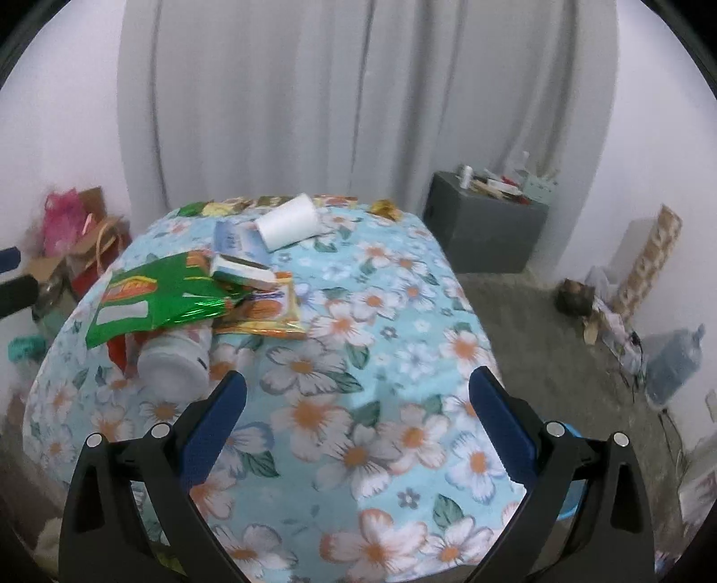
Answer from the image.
Q1. How far is the flowered table seen at [358, 403] from where the picture was taken in centimeters? A rough figure will do.
A1. 23

Q2. How far apart are the flowered table seen at [358, 403] and the spot at [549, 150] in real space, point to point in centimeters? A rough figure will do.
A2. 168

Q3. Work out how far the spot at [327, 298] is from the camera's viewpoint. Use centimeters. A rough figure will do.
A3. 33

Q4. Which has the lower depth value, the spot at [549, 150] or the spot at [367, 479]?
A4. spot at [367, 479]

Q5. Depth to the spot at [209, 494], please. Use centimeters. A rough figure will do.
A5. 14

